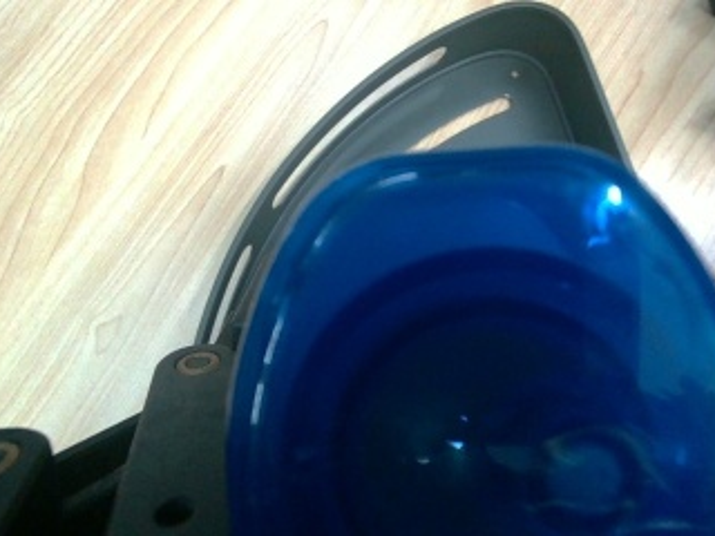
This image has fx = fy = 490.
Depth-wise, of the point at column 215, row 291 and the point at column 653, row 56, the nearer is the point at column 215, row 291.
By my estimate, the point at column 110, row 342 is 24.1 cm from the camera.
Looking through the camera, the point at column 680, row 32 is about 25.6 cm away.
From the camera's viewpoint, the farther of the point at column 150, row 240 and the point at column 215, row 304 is the point at column 150, row 240.
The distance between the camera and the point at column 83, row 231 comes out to 25.0 cm.
